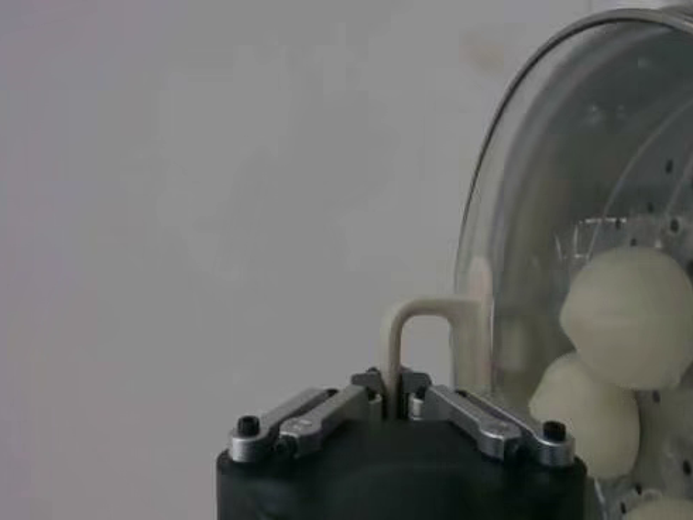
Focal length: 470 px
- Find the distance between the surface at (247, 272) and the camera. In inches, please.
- 21.2 in.
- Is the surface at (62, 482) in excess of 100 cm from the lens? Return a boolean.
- False
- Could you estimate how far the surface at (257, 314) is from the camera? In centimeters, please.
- 53.8 cm.
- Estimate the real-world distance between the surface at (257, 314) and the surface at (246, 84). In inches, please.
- 10.4 in.
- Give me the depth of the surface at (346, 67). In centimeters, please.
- 53.6 cm.
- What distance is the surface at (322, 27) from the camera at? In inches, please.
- 21.3 in.
